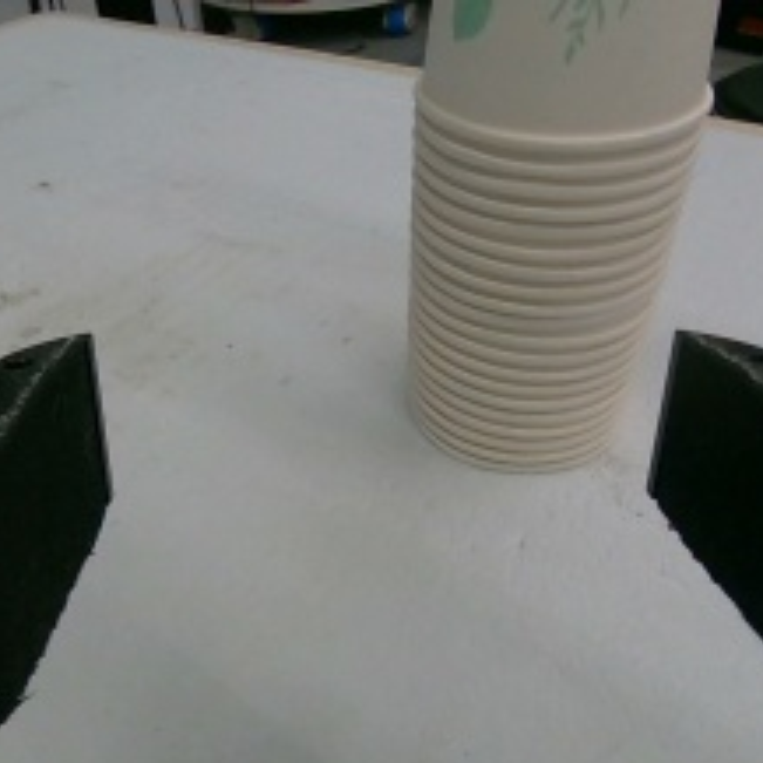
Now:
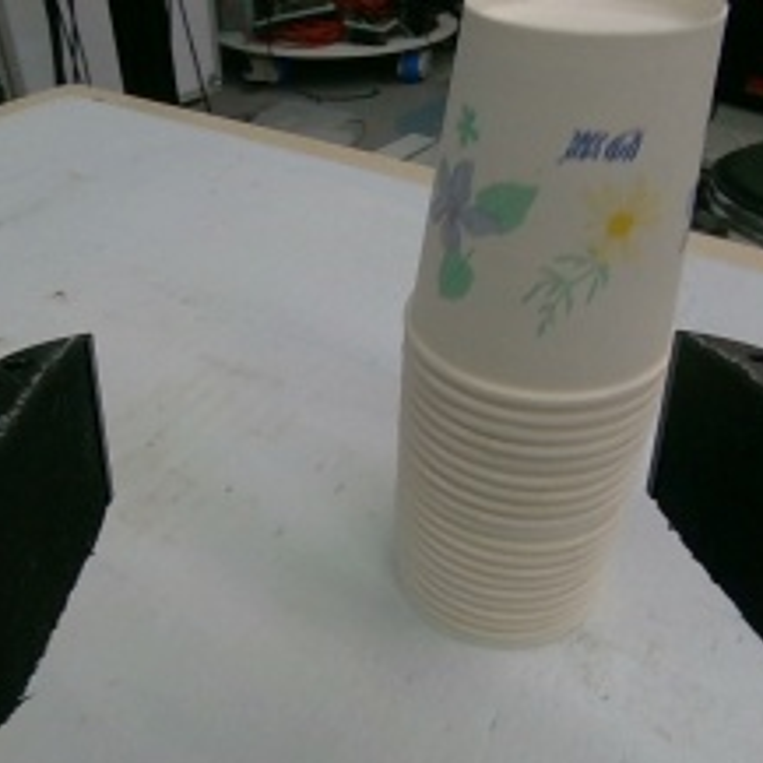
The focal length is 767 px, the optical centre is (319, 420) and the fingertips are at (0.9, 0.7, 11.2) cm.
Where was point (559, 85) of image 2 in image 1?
out of view
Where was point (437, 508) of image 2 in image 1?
[455, 308]
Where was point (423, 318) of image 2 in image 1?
[436, 79]
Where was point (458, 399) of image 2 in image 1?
[475, 159]
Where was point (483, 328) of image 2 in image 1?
[503, 65]
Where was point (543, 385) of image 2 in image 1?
[569, 127]
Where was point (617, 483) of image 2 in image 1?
[651, 262]
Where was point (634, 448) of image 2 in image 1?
[668, 219]
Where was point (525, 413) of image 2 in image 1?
[550, 165]
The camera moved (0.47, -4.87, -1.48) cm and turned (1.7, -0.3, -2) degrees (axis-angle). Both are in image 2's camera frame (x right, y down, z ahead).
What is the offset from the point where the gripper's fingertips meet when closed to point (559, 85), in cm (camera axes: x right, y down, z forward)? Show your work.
Same point in image 1: out of view, so can't triangulate
Depth by eye ~ 14.7 cm
Right of the camera = (x - centre x) * depth / focal length = (559 - 319) * 14.7 / 767 = 4.6 cm
Down from the camera = (y - centre y) * depth / focal length = (85 - 420) * 14.7 / 767 = -6.4 cm
Offset = (right, down, depth) - fingertips = (4.6, -6.4, 14.7) - (0.9, 0.7, 11.2) = (3.7, -7.1, 3.5) cm
Between the fingers? no
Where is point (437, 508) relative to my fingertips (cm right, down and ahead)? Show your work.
Same point in image 1: (455, 308)
Lens distortion: small
Without the rotation = (455, 308) rotated by (-1.7, 0.3, 2) degrees = (462, 336)
Shift in y = 336 - 508 = -172 px
Pixels from centre = 336 - 420 = -84 px
Depth = (focal length * move down - pixels from centre * move ahead) / shift = (767 * (-4.87) - (-84) * (-1.48)) / (-172) = (-3735.29 - 124.32) / (-172) = -3859.61 / (-172) = 22.4 cm
Right of the camera = (x - centre x) * depth / focal length = (437 - 319) * 22.4 / 767 = 3.4 cm
Down from the camera = (y - centre y) * depth / focal length = (508 - 420) * 22.4 / 767 = 2.6 cm
Offset = (right, down, depth) - fingertips = (3.4, 2.6, 22.4) - (0.9, 0.7, 11.2) = (2.5, 1.9, 11.2) cm
Between the fingers? no
